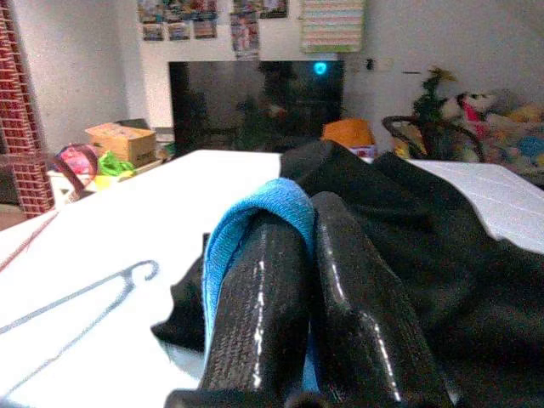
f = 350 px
The estimated distance from the surface at (89, 252) to the surface at (413, 220) is 0.331 m.
The surface at (89, 252) sits 0.375 m from the camera.
Between the surface at (53, 261) and the surface at (125, 236), the lens is nearest to the surface at (53, 261).
The 3D distance between the surface at (425, 272) and the surface at (53, 261) comes to 0.353 m.
From the viewpoint of this photo, the surface at (153, 318) is 0.273 m away.
In camera coordinates, the surface at (107, 331) has a depth of 0.258 m.
The surface at (413, 220) has a depth from the camera of 0.264 m.
Relative to the camera, the surface at (425, 272) sits at a depth of 0.239 m.
